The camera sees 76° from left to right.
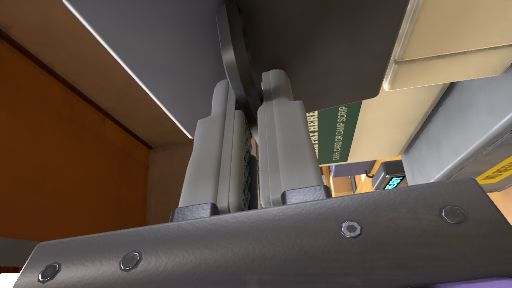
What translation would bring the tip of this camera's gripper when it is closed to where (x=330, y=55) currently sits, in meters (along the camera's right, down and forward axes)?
(0.034, -0.021, -0.001)

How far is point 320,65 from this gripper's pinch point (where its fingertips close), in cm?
3.6

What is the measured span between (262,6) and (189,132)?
3.92 inches

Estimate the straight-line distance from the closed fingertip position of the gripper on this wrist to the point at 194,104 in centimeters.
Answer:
3.6

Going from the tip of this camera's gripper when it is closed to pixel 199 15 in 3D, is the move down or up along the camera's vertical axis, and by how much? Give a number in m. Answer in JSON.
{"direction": "up", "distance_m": 0.026}

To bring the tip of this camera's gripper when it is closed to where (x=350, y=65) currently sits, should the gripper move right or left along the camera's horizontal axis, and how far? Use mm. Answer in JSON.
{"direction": "right", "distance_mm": 46}

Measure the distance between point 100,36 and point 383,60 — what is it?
0.412ft

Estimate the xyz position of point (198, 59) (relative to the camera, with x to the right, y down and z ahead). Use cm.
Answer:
(-2.4, -3.5, 13.9)

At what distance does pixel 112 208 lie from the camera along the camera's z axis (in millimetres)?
3711

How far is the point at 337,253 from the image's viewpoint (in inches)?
2.26

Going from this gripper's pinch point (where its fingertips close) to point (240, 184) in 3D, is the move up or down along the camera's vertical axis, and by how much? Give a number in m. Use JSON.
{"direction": "down", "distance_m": 0.031}

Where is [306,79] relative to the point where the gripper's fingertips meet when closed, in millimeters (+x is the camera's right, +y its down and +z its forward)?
(25, -13, 13)

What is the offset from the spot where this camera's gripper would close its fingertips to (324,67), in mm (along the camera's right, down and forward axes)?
(33, -17, 6)

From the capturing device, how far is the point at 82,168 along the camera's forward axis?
329.6cm

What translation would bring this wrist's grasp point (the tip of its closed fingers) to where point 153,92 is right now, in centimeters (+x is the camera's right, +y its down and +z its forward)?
(-4.8, -0.5, 0.2)

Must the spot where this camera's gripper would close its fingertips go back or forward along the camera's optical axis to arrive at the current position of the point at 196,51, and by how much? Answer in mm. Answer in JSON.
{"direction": "back", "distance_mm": 18}

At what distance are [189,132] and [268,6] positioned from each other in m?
0.100

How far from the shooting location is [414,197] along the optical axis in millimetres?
63

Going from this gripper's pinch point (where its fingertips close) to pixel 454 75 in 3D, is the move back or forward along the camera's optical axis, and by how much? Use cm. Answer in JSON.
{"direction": "forward", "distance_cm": 3.9}

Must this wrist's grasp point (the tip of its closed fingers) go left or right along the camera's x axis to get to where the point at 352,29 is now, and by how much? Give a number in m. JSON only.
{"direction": "right", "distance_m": 0.040}
